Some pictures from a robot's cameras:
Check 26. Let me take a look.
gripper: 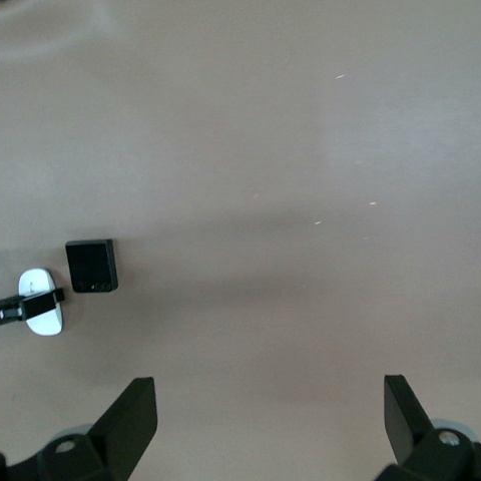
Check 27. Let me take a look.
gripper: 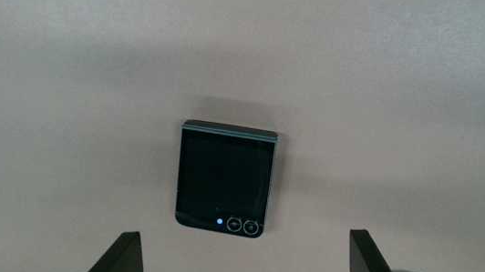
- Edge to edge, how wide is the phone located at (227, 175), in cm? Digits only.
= 6.9
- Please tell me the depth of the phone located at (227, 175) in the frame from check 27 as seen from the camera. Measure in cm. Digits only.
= 26.2
